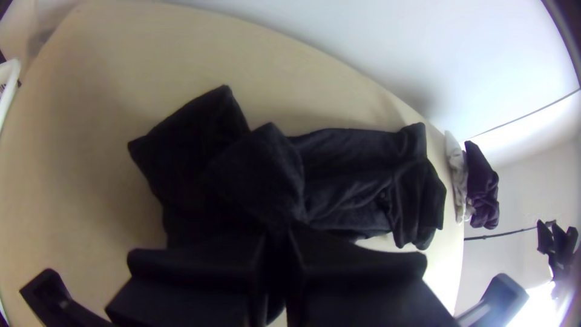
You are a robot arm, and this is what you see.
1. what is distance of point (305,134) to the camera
Roughly 262 mm.
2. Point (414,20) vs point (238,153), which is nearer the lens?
Point (238,153).
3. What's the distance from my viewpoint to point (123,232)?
Roughly 158 mm.
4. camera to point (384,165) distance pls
Roughly 310 mm.
